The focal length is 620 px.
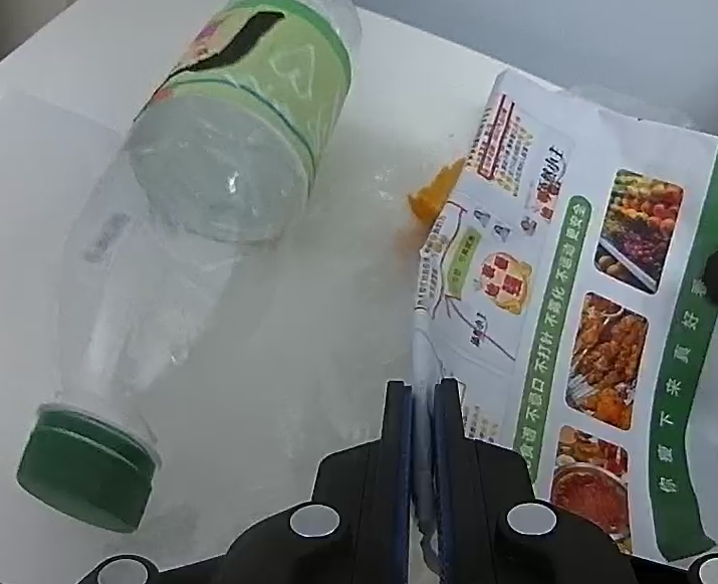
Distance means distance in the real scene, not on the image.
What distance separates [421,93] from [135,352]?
20.0 cm

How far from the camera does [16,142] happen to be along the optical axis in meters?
0.219

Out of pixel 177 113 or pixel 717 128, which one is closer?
pixel 177 113

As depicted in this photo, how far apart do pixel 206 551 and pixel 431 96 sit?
243 millimetres

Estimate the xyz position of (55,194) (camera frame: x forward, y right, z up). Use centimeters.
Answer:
(21.0, -11.4, 3.4)

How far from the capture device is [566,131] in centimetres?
17.3

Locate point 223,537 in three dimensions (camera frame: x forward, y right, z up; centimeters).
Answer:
(15.8, -3.8, -6.7)

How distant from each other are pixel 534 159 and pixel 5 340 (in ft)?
0.560

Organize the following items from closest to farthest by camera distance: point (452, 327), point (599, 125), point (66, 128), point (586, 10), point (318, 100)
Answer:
point (452, 327) < point (599, 125) < point (318, 100) < point (66, 128) < point (586, 10)

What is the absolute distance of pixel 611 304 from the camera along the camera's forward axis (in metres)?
0.156

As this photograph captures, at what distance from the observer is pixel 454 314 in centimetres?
14.6

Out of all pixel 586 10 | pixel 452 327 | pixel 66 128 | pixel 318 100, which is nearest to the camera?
pixel 452 327

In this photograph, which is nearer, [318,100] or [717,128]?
[318,100]

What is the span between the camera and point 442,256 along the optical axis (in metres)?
0.154

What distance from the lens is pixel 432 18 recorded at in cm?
37.1

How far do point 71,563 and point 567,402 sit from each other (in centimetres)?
13.5

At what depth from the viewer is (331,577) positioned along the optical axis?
74 millimetres

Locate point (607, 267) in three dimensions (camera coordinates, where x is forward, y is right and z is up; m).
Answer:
(0.160, 0.067, 0.006)

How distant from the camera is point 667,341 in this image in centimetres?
15.0

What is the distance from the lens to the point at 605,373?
146 mm

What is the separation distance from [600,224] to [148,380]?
0.460 feet

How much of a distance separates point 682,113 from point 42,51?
395mm

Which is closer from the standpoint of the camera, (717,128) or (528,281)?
(528,281)
